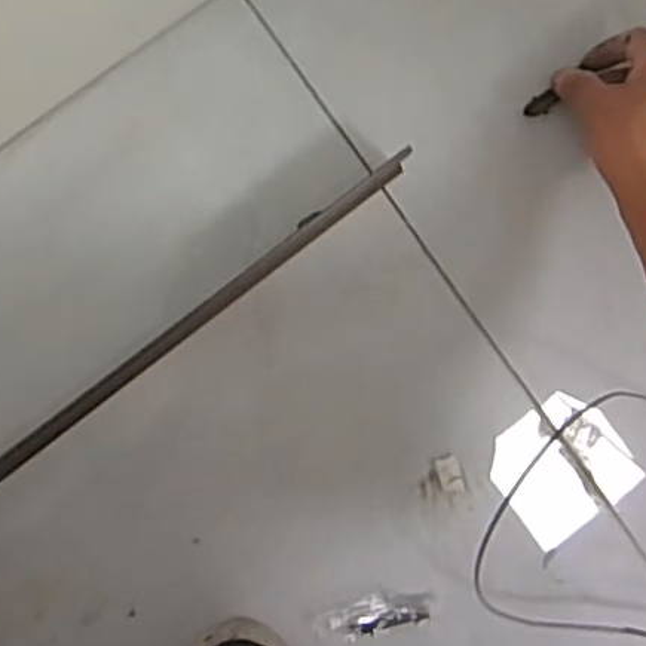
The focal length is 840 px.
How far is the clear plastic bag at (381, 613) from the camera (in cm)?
59.4
